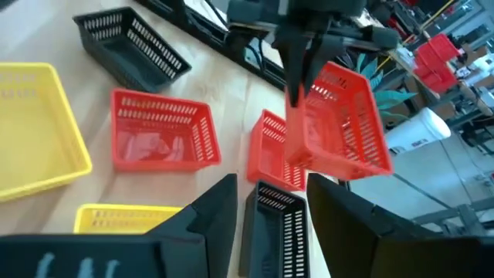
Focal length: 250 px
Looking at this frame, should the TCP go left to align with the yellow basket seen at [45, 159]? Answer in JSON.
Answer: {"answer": true}
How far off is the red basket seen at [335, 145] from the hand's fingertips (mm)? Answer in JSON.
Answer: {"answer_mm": 253}
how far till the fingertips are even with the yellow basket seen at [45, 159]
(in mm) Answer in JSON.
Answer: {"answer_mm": 175}
